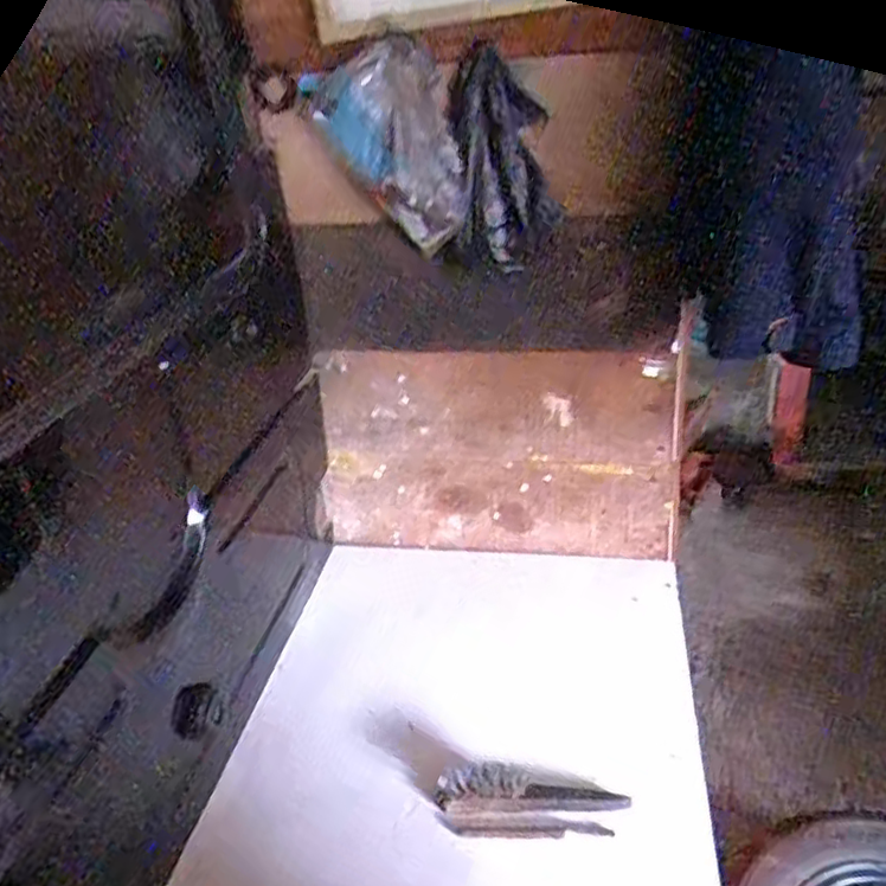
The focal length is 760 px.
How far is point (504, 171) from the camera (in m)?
0.883
